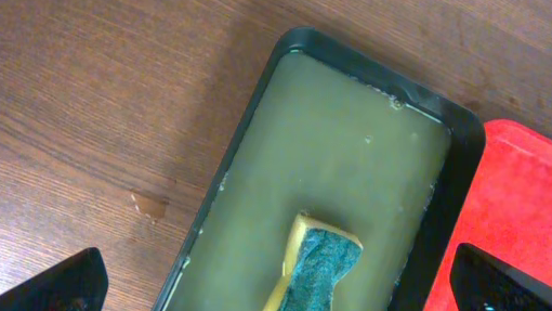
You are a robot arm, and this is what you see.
Need depth of the dark green tray located at x=259, y=129 from the camera. (in cm) Roughly is fine. Return JSON.
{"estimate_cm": 30}
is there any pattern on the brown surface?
yeah, it has dark streaky grain lines running across it.
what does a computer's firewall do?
blocks unwanted network traffic
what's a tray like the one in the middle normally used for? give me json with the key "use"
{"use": "holding or carrying things"}
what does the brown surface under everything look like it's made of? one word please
wood
